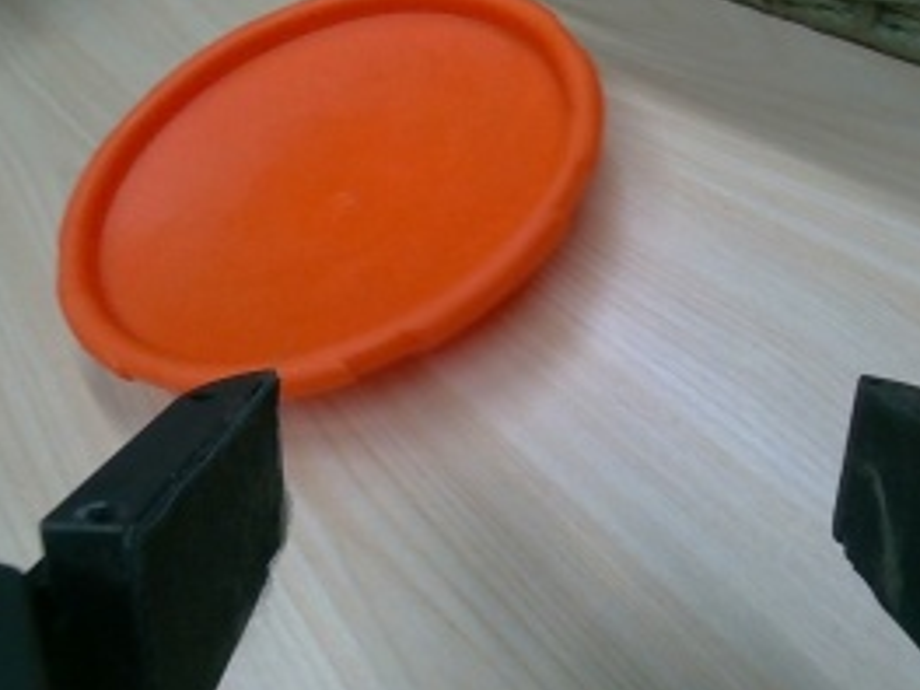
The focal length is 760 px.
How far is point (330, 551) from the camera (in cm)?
16.0
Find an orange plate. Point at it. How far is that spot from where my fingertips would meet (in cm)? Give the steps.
Where the fingertips would meet: pixel (545, 401), depth ≈ 11.2 cm
Orange plate: pixel (330, 190), depth ≈ 21.4 cm
Ahead = object depth - fingertip depth = 21.4 - 11.2 = 10.2 cm
Right of the fingertips ≈ -5.2 cm
Down from the fingertips ≈ -5.3 cm
Total distance = √(ahead² + right² + down²) = √(10.2² + (-5.2)² + (-5.3)²) = 12.6 cm
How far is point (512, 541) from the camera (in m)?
0.151
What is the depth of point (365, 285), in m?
0.192
